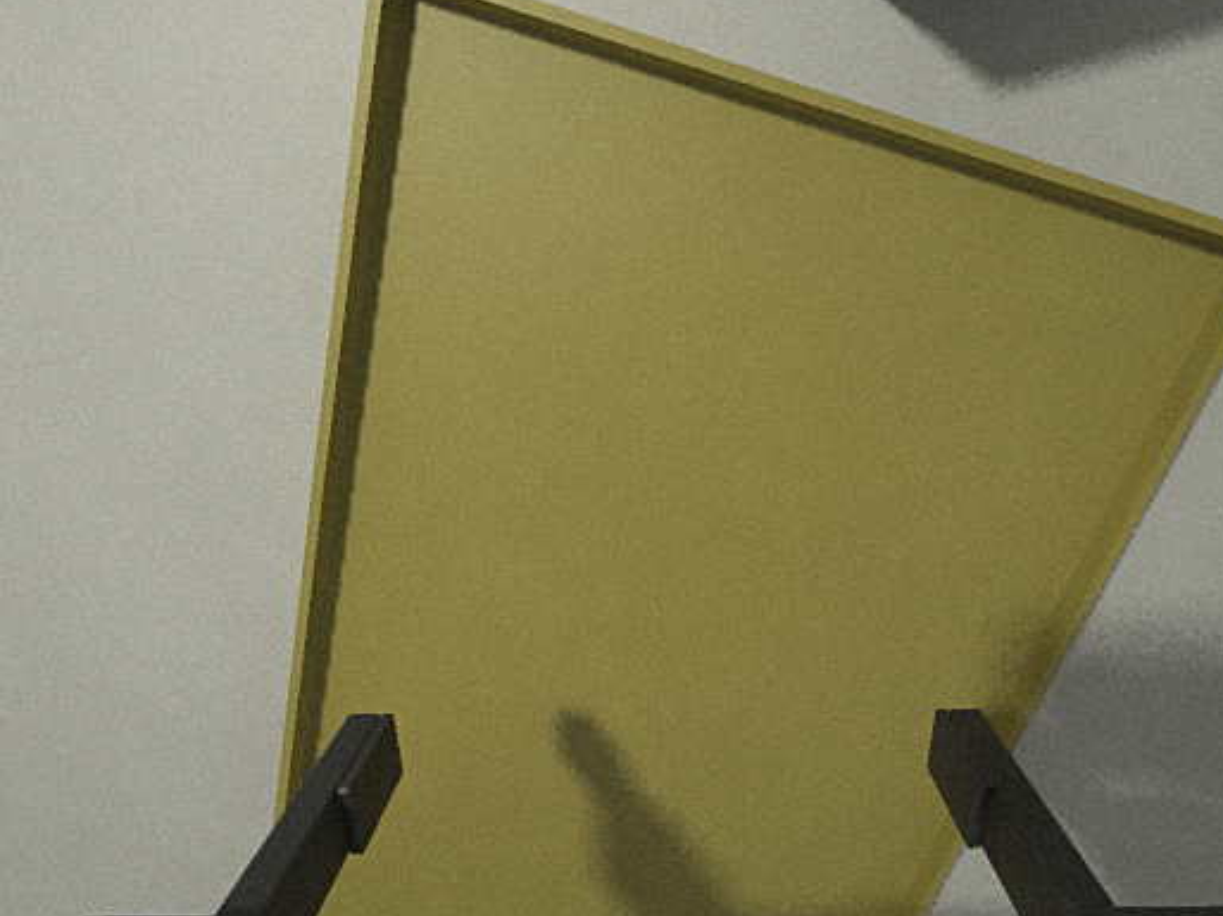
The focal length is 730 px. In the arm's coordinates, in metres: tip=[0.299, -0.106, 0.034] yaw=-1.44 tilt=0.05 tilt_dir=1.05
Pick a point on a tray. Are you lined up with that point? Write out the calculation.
Tray: pixel (691, 546)
Where the gripper would land: (673, 601)
Gap right in the image ≈ 0.004 m
Gap up in the image ≈ 0.014 m
Image right, in the arm's axes = (cos(yaw), sin(yaw)) = (cos(-1.44), sin(-1.44)) = (0.130, -0.991)
Image up, in the arm's axes = (-sin(yaw), cos(yaw)) = (0.991, 0.130)
Move = gap right × image right + gap up × image up = 0.004 × (0.130, -0.991) + 0.014 × (0.991, 0.130) = (0.014, -0.002) m
Target = tip + move = (0.299, -0.106) + (0.014, -0.002) = (0.313, -0.108) m
Distance to move = √(0.014² + (-0.002)²) = 0.014 m
Lined up (within 0.02 m)? 0.014 < 0.02, so yes
